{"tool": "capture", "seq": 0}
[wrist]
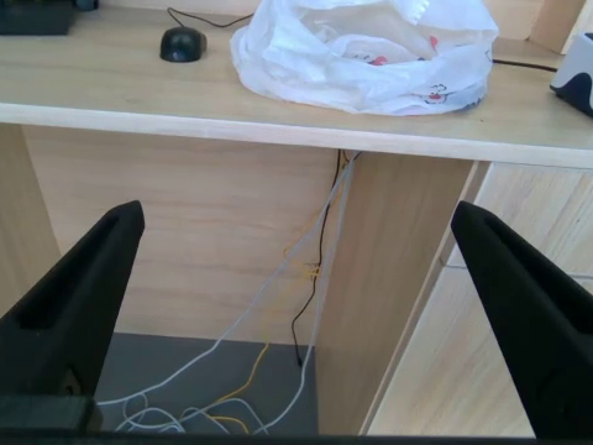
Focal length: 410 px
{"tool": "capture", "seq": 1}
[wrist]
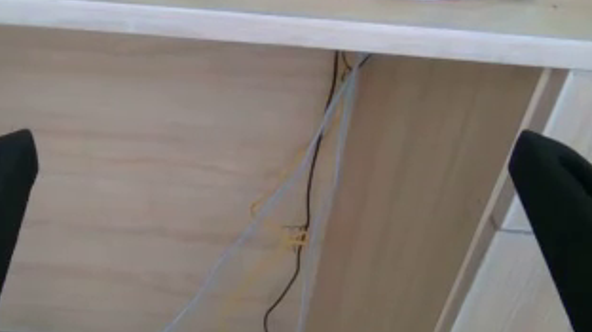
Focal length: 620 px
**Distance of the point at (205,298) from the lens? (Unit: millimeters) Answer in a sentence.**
Seen from the camera, the point at (205,298) lies at a depth of 1230 millimetres.

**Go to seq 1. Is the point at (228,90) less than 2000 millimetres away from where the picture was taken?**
yes

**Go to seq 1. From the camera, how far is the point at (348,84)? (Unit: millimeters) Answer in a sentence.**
Measured from the camera, the point at (348,84) is 922 millimetres away.

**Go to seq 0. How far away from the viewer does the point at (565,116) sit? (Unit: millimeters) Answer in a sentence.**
The camera is separated from the point at (565,116) by 472 millimetres.

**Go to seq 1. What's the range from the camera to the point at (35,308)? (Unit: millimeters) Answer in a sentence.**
The distance from the camera to the point at (35,308) is 1250 millimetres.

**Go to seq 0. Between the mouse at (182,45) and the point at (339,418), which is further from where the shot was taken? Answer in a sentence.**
Depth comparison of the point at (339,418) and the mouse at (182,45): the farther is the point at (339,418).

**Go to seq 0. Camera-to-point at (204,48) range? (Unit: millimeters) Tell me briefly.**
The point at (204,48) sits 553 millimetres from the camera.

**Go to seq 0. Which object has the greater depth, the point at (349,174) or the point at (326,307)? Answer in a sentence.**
Comparing how far the point at (349,174) and the point at (326,307) are from the camera, the farther is the point at (326,307).

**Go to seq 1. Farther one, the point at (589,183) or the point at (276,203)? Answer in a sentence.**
Between the point at (276,203) and the point at (589,183), the one that lies farther from the camera is the point at (276,203).

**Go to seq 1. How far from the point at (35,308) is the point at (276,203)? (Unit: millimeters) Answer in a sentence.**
The point at (35,308) lies at a distance from the point at (276,203) of about 586 millimetres.

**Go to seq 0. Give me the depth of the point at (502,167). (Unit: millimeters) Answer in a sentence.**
From the lens, the point at (502,167) is about 406 millimetres away.

